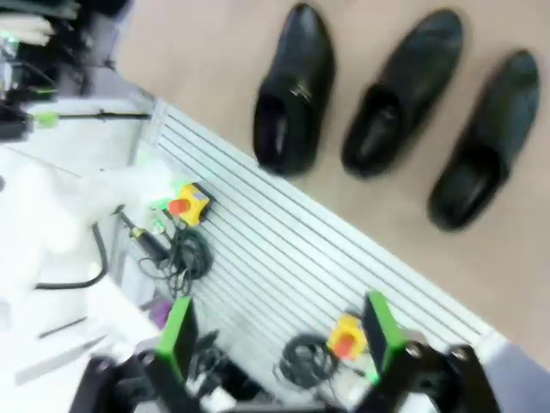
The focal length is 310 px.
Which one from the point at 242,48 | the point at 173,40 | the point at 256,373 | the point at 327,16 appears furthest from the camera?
the point at 256,373

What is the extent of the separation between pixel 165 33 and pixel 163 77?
0.10 metres

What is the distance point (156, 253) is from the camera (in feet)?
2.92

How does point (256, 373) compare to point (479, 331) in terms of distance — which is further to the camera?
point (256, 373)

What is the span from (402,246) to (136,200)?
62.1cm

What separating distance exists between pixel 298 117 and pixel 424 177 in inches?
7.62

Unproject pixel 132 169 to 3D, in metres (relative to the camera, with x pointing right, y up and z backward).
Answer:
(-0.369, 0.110, -0.752)

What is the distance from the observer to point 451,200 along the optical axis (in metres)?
0.31

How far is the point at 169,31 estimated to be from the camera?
1.872 feet

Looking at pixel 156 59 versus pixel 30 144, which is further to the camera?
pixel 30 144

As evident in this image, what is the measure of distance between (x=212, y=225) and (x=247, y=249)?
117 mm

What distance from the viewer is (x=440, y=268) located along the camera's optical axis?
41.3 centimetres

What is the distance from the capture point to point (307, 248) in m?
0.68

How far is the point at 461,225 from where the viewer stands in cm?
31.8

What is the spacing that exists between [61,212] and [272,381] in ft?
2.30

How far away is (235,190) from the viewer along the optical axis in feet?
2.43

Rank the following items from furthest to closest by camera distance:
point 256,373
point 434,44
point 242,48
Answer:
point 256,373 → point 242,48 → point 434,44

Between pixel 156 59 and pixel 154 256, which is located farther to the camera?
pixel 154 256

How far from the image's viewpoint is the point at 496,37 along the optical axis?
0.987 ft

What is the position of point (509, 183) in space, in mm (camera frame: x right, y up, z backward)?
(319, 38, -341)

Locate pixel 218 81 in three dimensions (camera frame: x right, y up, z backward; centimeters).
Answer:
(-10.3, 24.0, -53.7)

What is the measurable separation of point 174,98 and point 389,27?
439 mm

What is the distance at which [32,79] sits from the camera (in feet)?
6.95
